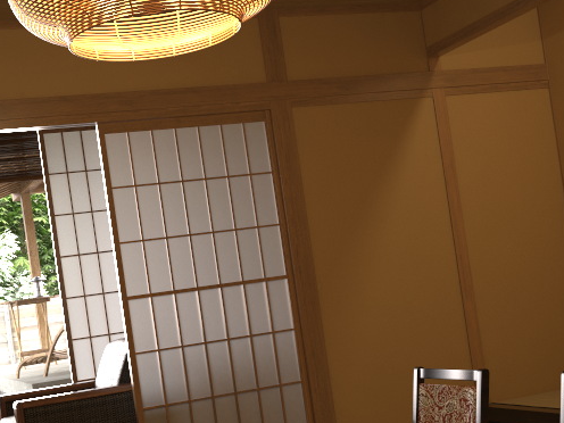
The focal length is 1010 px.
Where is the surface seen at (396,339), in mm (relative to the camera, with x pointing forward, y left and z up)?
(5823, -655, -737)

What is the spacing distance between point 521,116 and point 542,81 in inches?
11.0

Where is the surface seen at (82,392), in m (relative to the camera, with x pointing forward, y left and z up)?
(5.42, 1.09, -0.99)

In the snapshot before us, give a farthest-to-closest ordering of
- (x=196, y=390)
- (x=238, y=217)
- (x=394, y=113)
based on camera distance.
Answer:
(x=238, y=217) → (x=196, y=390) → (x=394, y=113)

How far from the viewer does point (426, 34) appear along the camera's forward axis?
6.12 meters

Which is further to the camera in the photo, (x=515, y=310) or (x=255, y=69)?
(x=515, y=310)

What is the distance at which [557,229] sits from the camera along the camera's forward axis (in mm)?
6348

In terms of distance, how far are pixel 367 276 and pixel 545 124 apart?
1567mm

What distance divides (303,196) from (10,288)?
43.3ft

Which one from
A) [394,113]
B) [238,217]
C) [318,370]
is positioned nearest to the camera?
[318,370]

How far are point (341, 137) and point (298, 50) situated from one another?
55cm

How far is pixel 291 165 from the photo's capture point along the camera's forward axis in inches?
224

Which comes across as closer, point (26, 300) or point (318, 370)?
point (318, 370)

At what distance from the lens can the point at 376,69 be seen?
19.7 ft

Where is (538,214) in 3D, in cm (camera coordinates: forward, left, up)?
(631, -156, -2)

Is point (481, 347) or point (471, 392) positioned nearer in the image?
point (471, 392)

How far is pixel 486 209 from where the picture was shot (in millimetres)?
6166

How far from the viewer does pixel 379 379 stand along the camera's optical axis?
575 cm

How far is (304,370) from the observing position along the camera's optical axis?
18.3 ft

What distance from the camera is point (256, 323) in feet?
29.7

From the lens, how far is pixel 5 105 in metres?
5.10

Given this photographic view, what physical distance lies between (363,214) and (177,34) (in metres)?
2.79

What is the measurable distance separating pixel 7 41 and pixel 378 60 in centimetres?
213
